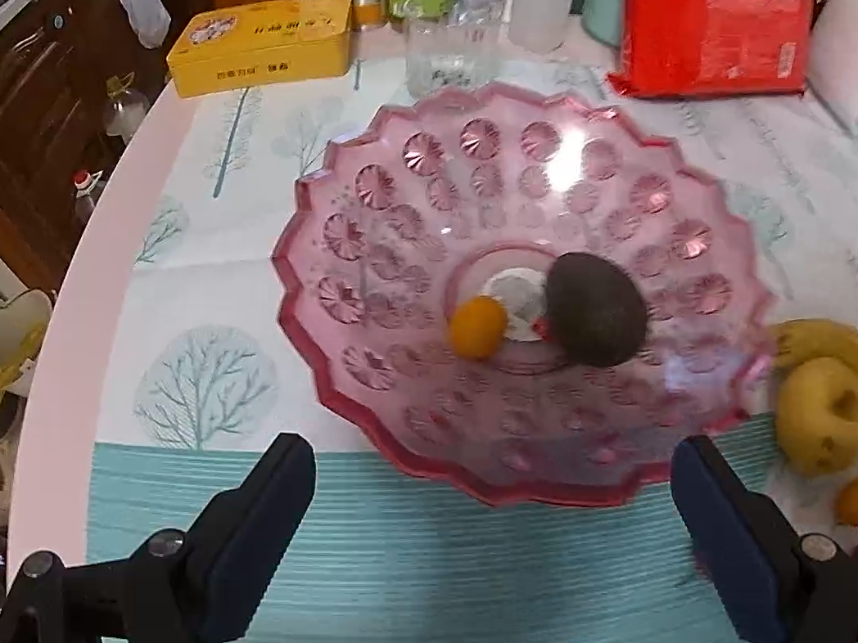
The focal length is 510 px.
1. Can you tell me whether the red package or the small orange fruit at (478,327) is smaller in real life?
small orange fruit
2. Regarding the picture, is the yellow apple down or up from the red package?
down
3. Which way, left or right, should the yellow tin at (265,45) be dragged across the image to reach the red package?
right
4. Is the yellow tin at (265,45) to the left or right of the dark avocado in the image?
left
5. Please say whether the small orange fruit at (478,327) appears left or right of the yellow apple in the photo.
left
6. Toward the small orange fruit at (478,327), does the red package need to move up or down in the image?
down
